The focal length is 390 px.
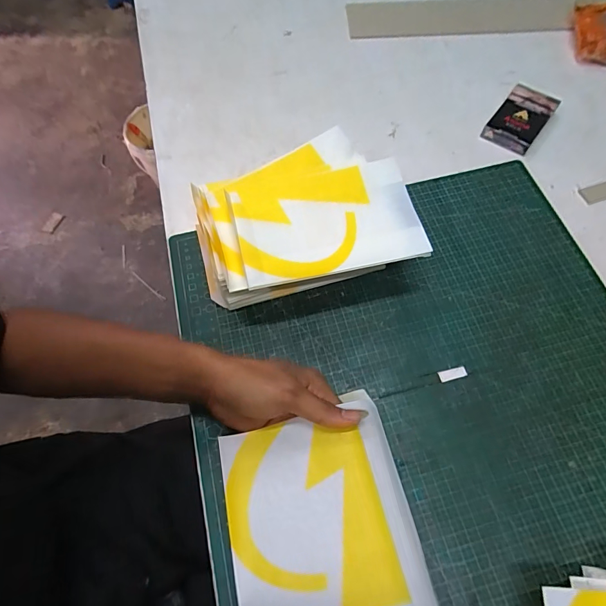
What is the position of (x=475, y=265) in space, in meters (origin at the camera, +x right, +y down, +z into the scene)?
(0.193, -0.042, 0.440)

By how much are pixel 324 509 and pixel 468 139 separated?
48.6cm

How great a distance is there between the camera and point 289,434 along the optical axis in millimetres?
308

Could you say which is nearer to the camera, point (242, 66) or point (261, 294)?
point (261, 294)

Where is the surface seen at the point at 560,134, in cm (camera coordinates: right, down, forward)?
(33.7, -22.0, 52.2)

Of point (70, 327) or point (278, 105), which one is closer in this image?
point (70, 327)

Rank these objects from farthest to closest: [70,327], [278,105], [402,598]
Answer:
[278,105]
[70,327]
[402,598]

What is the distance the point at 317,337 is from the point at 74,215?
57.87 inches

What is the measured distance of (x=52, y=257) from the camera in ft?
4.582

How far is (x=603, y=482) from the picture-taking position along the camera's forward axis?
0.340m

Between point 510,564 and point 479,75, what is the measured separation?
23.91 inches

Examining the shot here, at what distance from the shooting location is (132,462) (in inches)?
17.21

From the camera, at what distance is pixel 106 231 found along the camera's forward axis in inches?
55.43

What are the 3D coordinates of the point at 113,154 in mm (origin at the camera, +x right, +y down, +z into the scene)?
(-758, -593, 1561)

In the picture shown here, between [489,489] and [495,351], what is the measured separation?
133mm

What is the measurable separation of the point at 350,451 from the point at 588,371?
267mm

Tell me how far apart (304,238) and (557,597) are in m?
0.348

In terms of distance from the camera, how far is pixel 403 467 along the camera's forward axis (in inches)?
13.64

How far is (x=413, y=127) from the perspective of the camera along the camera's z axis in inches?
21.11

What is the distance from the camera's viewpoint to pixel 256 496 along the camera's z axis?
0.288 m

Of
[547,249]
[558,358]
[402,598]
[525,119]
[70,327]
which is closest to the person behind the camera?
[402,598]

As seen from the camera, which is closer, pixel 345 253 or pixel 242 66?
pixel 345 253

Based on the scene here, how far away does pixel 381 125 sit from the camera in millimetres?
536
